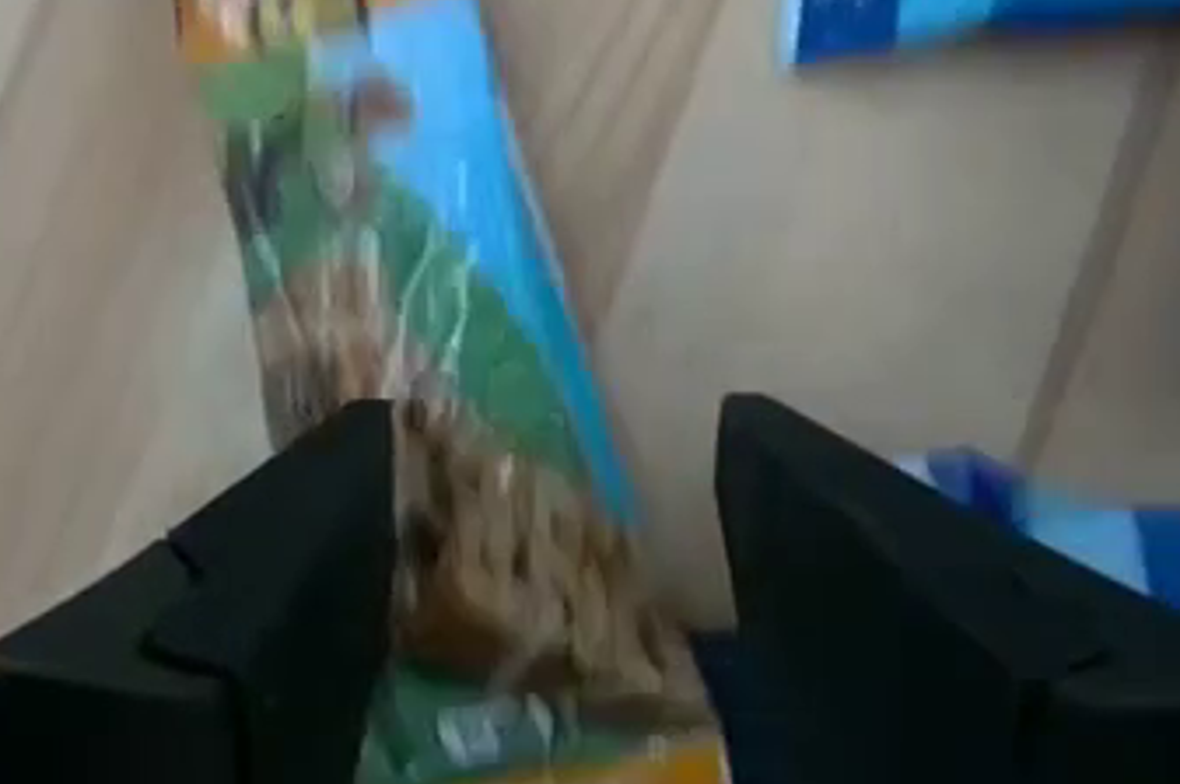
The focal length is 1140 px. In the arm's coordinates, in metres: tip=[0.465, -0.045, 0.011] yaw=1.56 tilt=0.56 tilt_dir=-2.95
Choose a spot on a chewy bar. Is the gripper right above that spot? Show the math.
Chewy bar: at (540, 764)
Spot straight below the gripper: (564, 454)
Offset right in the image: about -0.003 m
Offset up in the image: about -0.029 m
Image right, in the arm's axes = (cos(yaw), sin(yaw)) = (cos(1.56), sin(1.56)) = (0.011, 1.000)
Image up, in the arm's axes = (-sin(yaw), cos(yaw)) = (-1.000, 0.011)
Move = offset right * image right + offset up * image up = -0.003 * (0.011, 1.000) + (-0.029) * (-1.000, 0.011) = (0.029, -0.003) m
New position = tip + move = (0.465, -0.045) + (0.029, -0.003) = (0.494, -0.048) m
Distance to move = sqrt(0.029^2 + (-0.003)^2) = 0.029 m
Lined up (within 0.02 m)? 0.029 >= 0.02, so no
